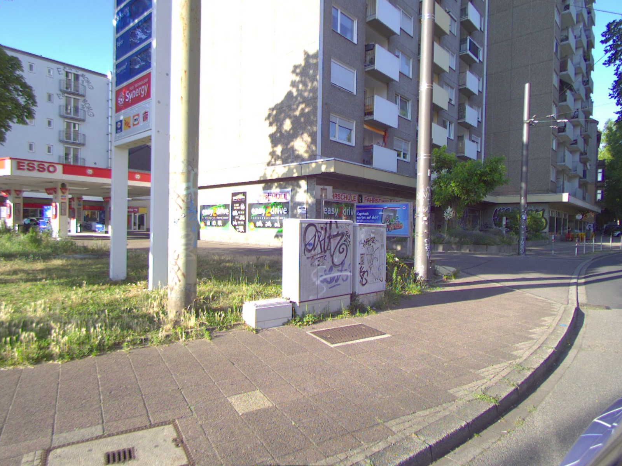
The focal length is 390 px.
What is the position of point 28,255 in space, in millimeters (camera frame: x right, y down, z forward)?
(-8370, 646, 11140)

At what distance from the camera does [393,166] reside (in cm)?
2332

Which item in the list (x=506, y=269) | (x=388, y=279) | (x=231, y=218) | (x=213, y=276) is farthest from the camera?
(x=231, y=218)

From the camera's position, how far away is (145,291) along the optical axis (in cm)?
616

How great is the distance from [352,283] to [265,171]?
51.9 feet

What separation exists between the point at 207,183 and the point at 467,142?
21.6 m

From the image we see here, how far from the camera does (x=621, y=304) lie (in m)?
8.15

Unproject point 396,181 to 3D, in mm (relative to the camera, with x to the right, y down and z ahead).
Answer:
(4857, -2821, 22260)

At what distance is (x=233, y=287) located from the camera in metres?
6.59

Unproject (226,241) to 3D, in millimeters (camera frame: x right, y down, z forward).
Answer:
(-5368, 521, 24204)

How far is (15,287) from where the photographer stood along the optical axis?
6.27 meters

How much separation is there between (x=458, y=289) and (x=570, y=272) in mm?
7791

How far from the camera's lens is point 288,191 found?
20.6 metres

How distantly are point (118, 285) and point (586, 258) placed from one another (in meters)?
20.2

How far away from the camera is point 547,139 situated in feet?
113

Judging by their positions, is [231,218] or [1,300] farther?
[231,218]

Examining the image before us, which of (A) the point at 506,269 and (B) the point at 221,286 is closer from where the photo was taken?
(B) the point at 221,286

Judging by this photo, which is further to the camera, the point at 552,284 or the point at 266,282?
the point at 552,284

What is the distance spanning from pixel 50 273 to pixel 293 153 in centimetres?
1393

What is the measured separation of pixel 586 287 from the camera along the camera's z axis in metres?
10.4

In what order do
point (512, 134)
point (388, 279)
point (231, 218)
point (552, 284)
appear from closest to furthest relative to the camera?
point (388, 279)
point (552, 284)
point (231, 218)
point (512, 134)

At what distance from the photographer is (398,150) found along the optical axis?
2368 centimetres

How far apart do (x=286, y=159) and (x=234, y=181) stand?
411cm
